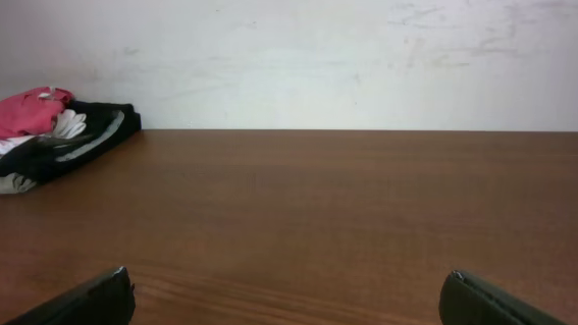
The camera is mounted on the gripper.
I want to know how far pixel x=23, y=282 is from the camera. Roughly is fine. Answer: ~36 cm.
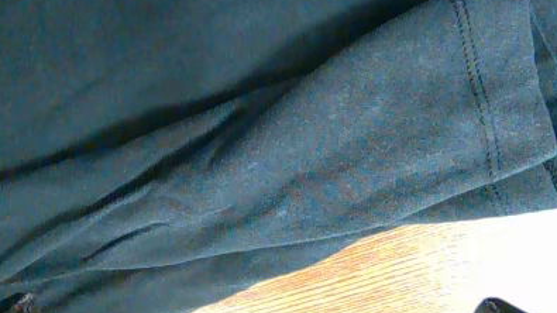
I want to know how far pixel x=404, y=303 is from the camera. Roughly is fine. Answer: ~24 cm.
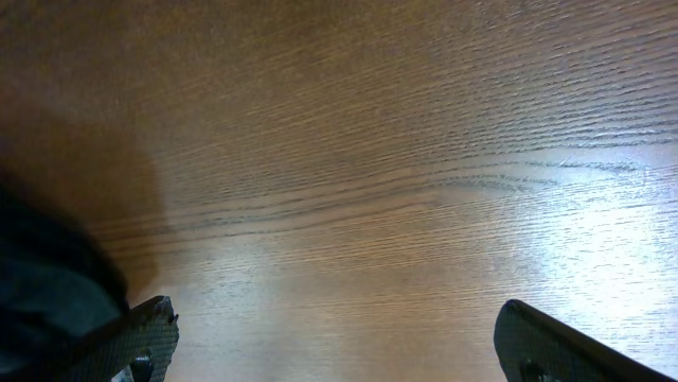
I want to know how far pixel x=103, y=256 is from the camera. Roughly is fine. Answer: ~29 cm.
